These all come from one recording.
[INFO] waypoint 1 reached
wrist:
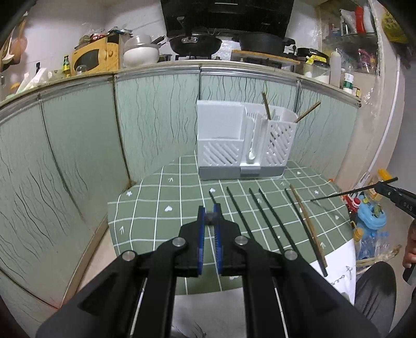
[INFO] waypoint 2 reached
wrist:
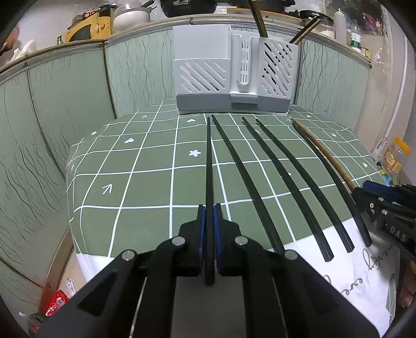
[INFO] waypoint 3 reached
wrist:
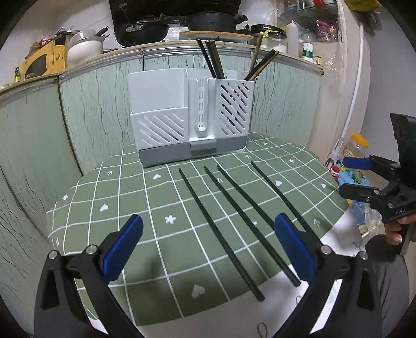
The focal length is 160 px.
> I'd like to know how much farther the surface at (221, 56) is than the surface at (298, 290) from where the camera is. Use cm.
40.4 cm
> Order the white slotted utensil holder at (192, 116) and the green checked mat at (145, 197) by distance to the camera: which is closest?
the green checked mat
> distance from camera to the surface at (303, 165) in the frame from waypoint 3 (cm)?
32.4 cm
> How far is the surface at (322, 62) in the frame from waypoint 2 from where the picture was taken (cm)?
42.1 cm
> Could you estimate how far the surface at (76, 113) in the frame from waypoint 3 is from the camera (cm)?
51.8 cm
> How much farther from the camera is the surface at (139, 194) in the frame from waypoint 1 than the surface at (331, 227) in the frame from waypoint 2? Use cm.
22.8 cm
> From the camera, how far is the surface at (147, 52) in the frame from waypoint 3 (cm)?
46.5 cm
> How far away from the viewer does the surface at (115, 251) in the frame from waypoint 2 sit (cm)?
9.7 cm
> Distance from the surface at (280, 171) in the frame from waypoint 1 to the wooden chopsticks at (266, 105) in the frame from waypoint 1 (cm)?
19.3 cm
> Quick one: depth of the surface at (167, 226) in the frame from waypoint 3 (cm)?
19.1 cm
